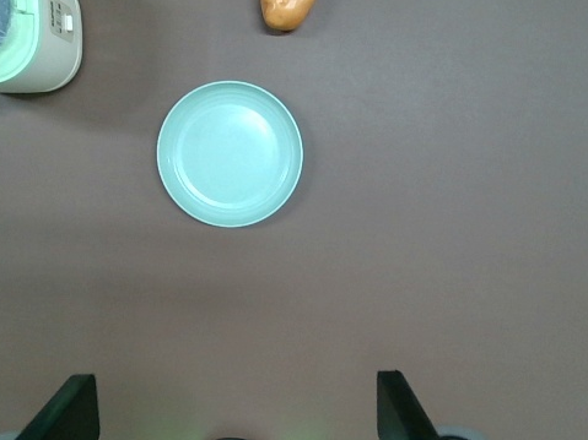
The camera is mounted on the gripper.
The small latch button at (x=66, y=23) is less than 10 inches from camera, true?

no

Checking: how far is the point at (x=143, y=107) from my camera right now? Reply in plain English.

Close to 25.3 inches.

What's the range from the camera to the point at (x=289, y=231)? Reply in plain English.

26.7 inches.

The point at (x=415, y=309) closer than 60 inches to the lens?

yes

Along the viewing direction, how far away is the point at (x=571, y=173)? Reply in plain English.

Looks like 27.0 inches.

Estimate depth: the point at (x=292, y=18). Reply in plain English.

23.3 inches or so.

